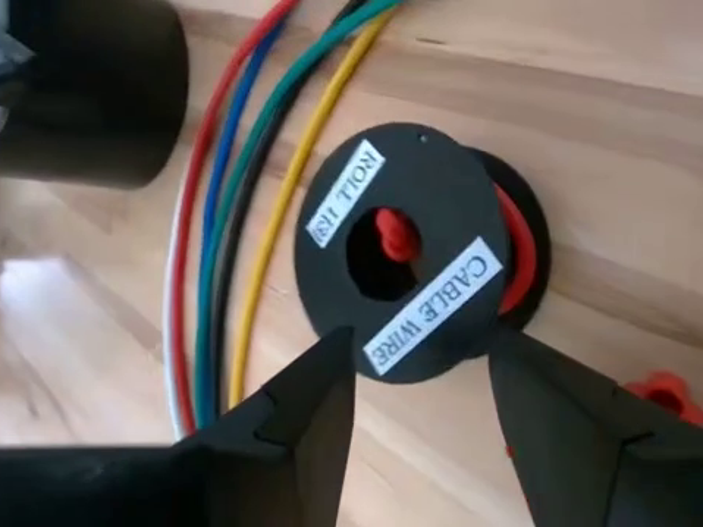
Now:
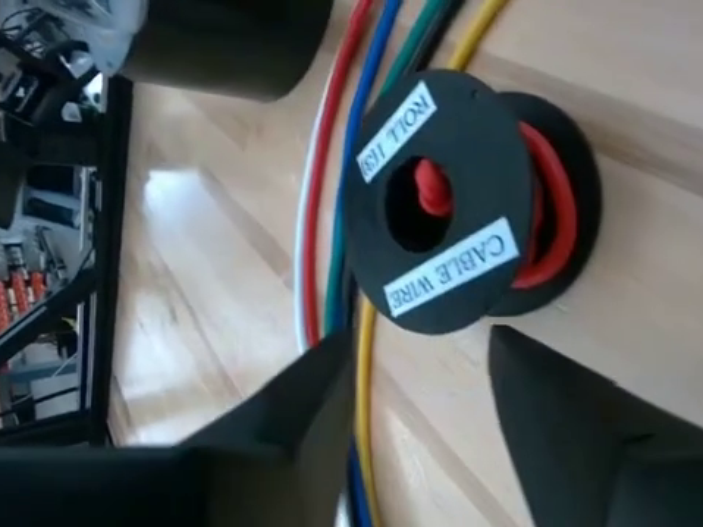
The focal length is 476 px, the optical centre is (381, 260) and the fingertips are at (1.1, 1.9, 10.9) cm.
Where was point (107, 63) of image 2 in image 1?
out of view
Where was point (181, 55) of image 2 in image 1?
[40, 152]
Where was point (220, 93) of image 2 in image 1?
[83, 183]
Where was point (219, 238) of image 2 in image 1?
[85, 322]
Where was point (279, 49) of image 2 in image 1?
[141, 142]
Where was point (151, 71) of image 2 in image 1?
[7, 166]
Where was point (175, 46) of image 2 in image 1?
[34, 143]
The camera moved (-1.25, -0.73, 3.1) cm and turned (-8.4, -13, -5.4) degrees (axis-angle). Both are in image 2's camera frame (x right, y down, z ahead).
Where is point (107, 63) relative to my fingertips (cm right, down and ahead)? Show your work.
In image 1: out of view, so can't triangulate
Depth ≈ 19.1 cm
Right of the camera = (x − centre x) × depth / focal length = (107 − 381) × 19.1 / 476 = -11.0 cm
Down from the camera = (y − centre y) × depth / focal length = (63 − 260) × 19.1 / 476 = -7.9 cm
From the fingertips = (right, down, depth) − fingertips = (-11.0, -7.9, 19.1) − (1.1, 1.9, 10.9) = (-12.1, -9.8, 8.2) cm
Between the fingers? no
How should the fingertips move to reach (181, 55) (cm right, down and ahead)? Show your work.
In image 1: (40, 152)
Lens distortion: small
Without the rotation = (40, 152) rotated by (8.4, 13, 5.4) degrees = (185, 69)
Shift in y = 69 − 55 = 14 px
Pixels from centre = 69 − 260 = -191 px
Depth = (focal length × move down − pixels from centre × move ahead) / shift = (476 × (-0.73) − (-191) × 3.1) / 14 = (-347.48 − (-592.1)) / 14 = 244.62 / 14 = 17.5 cm
Right of the camera = (x − centre x) × depth / focal length = (181 − 381) × 17.5 / 476 = -7.4 cm
Down from the camera = (y − centre y) × depth / focal length = (55 − 260) × 17.5 / 476 = -7.5 cm
From the fingertips = (right, down, depth) − fingertips = (-7.4, -7.5, 17.5) − (1.1, 1.9, 10.9) = (-8.5, -9.4, 6.6) cm
Between the fingers? no
